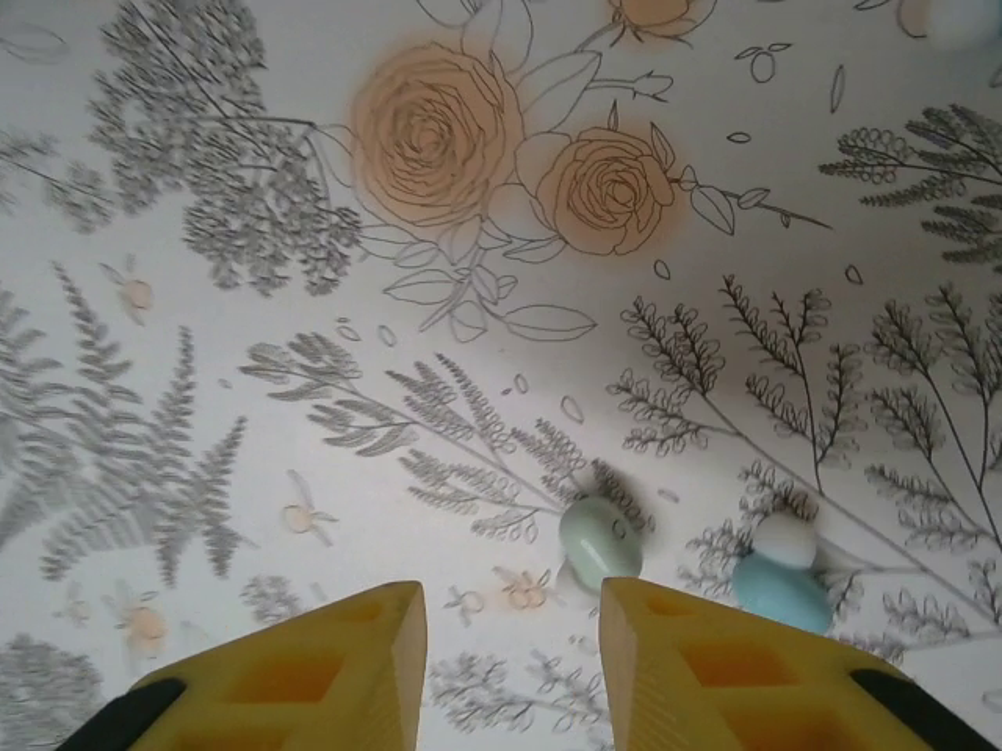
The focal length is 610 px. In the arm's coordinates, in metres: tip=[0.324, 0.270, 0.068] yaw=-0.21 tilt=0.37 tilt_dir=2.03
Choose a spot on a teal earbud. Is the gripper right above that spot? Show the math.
Teal earbud: at (780, 582)
Where the gripper would land: (563, 491)
Offset right in the picture ≈ 0.047 m
Offset up in the picture ≈ -0.014 m
Picture right, in the arm's axes = (cos(yaw), sin(yaw)) = (cos(-0.21), sin(-0.21)) = (0.978, -0.208)
Picture up, in the arm's axes = (-sin(yaw), cos(yaw)) = (0.208, 0.978)
Move = offset right × picture right + offset up × picture up = 0.047 × (0.978, -0.208) + (-0.014) × (0.208, 0.978) = (0.043, -0.023) m
New position = tip + move = (0.324, 0.270) + (0.043, -0.023) = (0.367, 0.247) m
Length of the move = √(0.043² + (-0.023)²) = 0.049 m
Lined up (within 0.02 m)? 0.049 ≥ 0.02, so no
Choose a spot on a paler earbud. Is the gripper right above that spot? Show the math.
Paler earbud: at (600, 540)
Where the gripper would land: (563, 491)
Offset right in the picture ≈ 0.009 m
Offset up in the picture ≈ -0.006 m
Picture right, in the arm's axes = (cos(yaw), sin(yaw)) = (cos(-0.21), sin(-0.21)) = (0.978, -0.208)
Picture up, in the arm's axes = (-sin(yaw), cos(yaw)) = (0.208, 0.978)
Move = offset right × picture right + offset up × picture up = 0.009 × (0.978, -0.208) + (-0.006) × (0.208, 0.978) = (0.008, -0.008) m
New position = tip + move = (0.324, 0.270) + (0.008, -0.008) = (0.332, 0.262) m
Length of the move = √(0.008² + (-0.008)²) = 0.011 m
Lined up (within 0.02 m)? 0.011 < 0.02, so yes
